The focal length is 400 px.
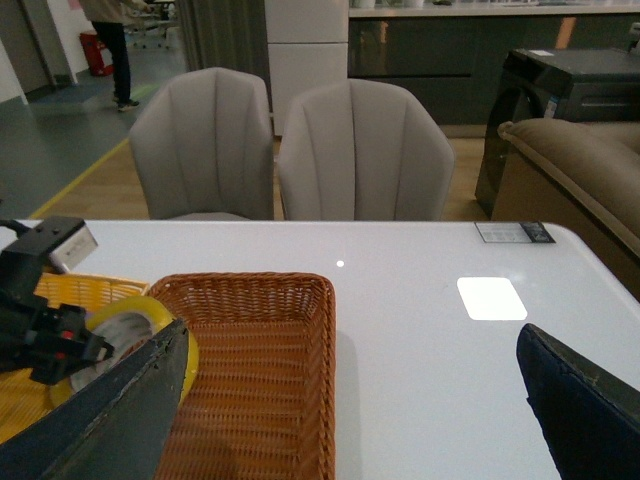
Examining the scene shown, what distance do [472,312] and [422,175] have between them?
1.803ft

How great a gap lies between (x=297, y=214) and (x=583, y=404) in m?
0.99

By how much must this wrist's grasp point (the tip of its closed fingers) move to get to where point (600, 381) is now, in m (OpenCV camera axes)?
(0.046, 0.004, -0.024)

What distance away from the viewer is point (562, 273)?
2.237 ft

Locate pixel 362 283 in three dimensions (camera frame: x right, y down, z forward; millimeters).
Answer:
(68, 63, 646)

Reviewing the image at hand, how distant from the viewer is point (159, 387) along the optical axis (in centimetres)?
8.4

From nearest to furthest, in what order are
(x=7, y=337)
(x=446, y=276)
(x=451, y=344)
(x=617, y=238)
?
(x=7, y=337), (x=451, y=344), (x=446, y=276), (x=617, y=238)

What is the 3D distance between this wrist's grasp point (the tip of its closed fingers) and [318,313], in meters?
0.42

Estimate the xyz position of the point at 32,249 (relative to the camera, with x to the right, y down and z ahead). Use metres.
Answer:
(-0.227, 0.004, 0.311)

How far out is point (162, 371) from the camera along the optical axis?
8.5 centimetres

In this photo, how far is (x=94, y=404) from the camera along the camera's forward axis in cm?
6.9

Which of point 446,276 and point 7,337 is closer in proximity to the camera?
point 7,337

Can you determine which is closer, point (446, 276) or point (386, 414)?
point (386, 414)

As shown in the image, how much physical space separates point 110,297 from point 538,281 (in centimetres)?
67.0

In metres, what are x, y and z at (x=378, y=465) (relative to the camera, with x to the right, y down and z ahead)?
(0.058, 0.222, 0.397)

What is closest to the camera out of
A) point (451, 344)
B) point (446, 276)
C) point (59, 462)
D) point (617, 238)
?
point (59, 462)

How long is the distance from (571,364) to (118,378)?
9.1cm

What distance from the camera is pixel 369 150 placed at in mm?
1067

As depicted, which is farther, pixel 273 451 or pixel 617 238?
pixel 617 238

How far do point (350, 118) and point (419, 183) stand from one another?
0.25 meters

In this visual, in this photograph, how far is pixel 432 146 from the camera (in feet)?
3.38

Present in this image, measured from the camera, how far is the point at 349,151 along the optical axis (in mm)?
1074

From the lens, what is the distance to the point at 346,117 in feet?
3.40

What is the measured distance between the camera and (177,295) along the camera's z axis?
547 mm

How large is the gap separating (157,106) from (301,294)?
3.051 feet

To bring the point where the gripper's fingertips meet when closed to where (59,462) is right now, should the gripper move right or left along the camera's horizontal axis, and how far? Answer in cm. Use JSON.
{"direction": "left", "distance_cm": 4.6}

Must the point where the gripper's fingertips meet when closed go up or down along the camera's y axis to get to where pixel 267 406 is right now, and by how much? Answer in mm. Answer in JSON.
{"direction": "down", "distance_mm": 157}
